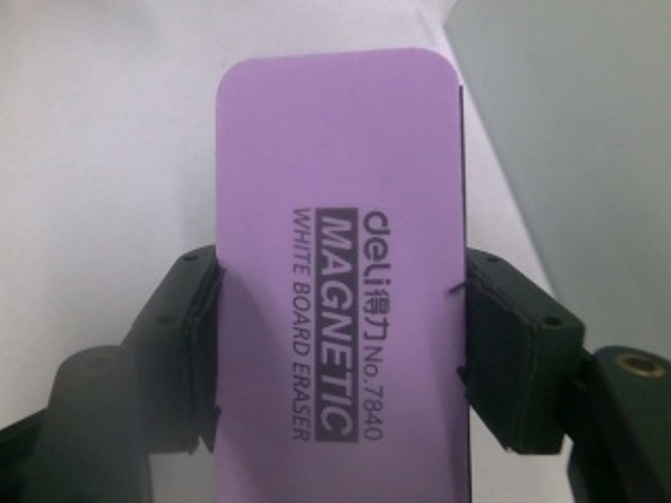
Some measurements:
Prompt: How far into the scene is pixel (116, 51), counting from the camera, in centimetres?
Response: It's 19.0 cm away.

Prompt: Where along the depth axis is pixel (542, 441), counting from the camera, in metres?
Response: Estimated at 0.074 m.

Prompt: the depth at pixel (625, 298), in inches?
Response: That's 5.7 in.

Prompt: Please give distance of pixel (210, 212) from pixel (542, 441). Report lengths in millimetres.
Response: Looks like 129 mm.

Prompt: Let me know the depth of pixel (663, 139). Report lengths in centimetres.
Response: Depth: 13.4 cm.

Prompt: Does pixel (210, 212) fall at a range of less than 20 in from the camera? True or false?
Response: True.

